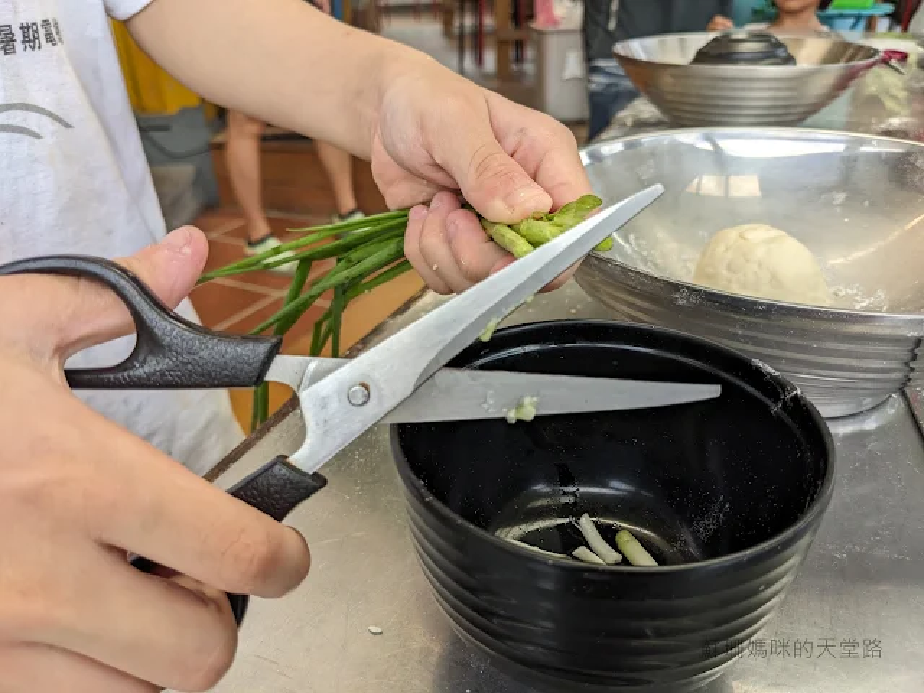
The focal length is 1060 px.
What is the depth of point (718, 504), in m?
0.493
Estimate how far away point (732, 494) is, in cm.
48.6
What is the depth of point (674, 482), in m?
0.511
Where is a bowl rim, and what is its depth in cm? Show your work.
Location: (622, 569)
Edges: (402, 474), (835, 474)
Apparent size = 835 - 402 = 433 px
Actual size ≈ 16.1 cm
Depth = focal length × actual size / apparent size = 1060 × 16.1 / 433 = 39.4 cm
